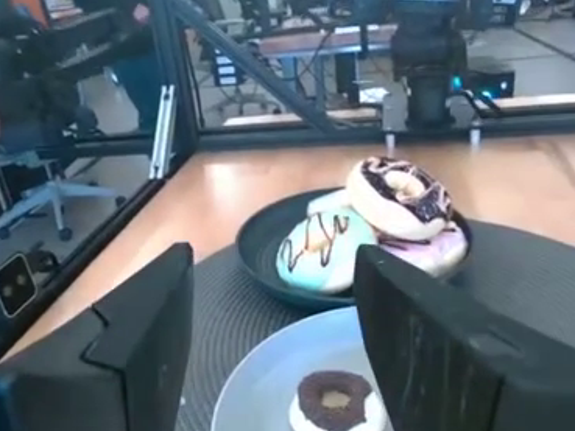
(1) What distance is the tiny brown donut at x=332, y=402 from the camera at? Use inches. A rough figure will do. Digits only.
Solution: 11
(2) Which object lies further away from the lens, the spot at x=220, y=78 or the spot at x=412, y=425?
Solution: spot at x=220, y=78
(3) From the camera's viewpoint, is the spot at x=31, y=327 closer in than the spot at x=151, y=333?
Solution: no
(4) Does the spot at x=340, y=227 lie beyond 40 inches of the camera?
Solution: no
